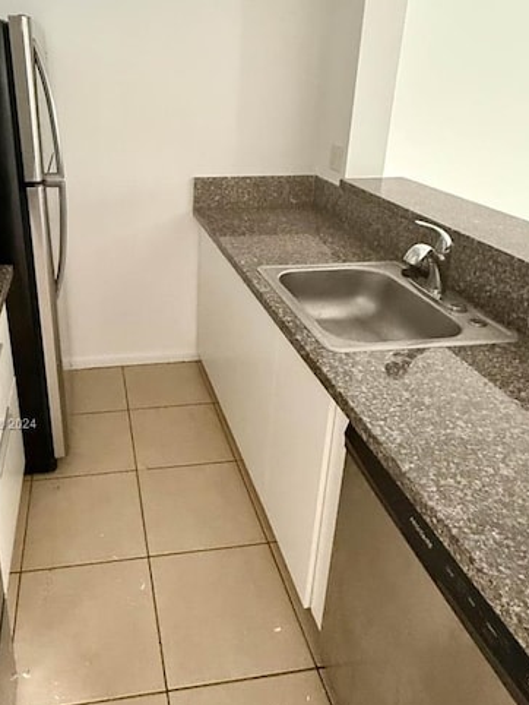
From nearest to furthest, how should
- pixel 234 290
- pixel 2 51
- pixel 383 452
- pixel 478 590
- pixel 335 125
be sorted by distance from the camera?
pixel 478 590
pixel 383 452
pixel 2 51
pixel 234 290
pixel 335 125

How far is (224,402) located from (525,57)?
6.48 feet

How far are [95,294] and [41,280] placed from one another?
2.90 feet

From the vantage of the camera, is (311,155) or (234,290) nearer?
(234,290)

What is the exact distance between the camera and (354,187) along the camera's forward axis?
267cm

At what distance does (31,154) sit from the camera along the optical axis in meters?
2.15

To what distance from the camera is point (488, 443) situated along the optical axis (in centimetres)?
116

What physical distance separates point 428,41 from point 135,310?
1.74 meters

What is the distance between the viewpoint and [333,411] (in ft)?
4.76

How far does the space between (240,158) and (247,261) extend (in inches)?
39.4

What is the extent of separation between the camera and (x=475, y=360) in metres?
1.53

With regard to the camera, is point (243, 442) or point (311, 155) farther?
point (311, 155)

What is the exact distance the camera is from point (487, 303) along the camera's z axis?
1.85 metres

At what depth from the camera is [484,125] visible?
3.03 m

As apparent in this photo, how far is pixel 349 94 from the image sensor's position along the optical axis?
9.03 ft

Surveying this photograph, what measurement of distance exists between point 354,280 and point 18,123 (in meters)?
1.12

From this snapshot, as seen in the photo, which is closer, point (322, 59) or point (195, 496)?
point (195, 496)

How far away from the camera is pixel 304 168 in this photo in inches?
124

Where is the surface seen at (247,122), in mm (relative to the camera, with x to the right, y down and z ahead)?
(-64, -986, 3019)

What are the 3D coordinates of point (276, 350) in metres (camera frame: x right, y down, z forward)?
(0.04, 0.00, 1.90)

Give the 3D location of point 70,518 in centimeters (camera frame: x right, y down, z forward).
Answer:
(-65, 56, 224)

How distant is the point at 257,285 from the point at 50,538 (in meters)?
1.05

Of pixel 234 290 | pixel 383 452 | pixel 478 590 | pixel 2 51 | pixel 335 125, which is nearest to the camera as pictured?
pixel 478 590
